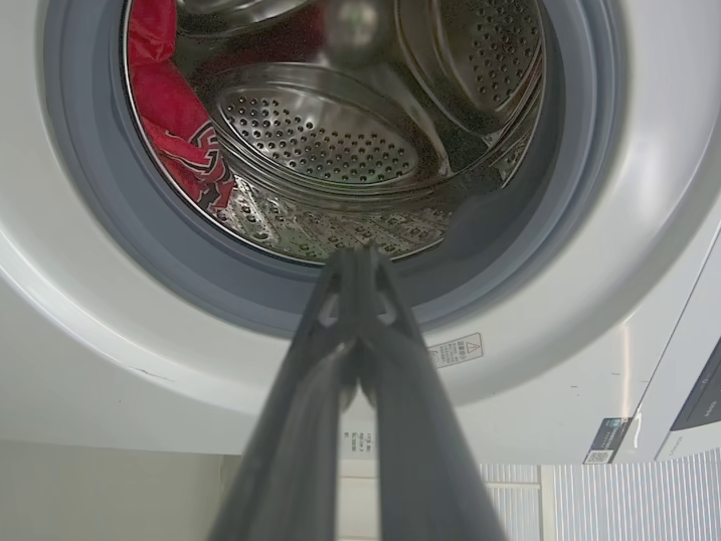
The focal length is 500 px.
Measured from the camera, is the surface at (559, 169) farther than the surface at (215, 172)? no
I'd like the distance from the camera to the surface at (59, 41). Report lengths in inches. approx. 10.8 inches
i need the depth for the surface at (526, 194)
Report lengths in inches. approx. 13.2 inches
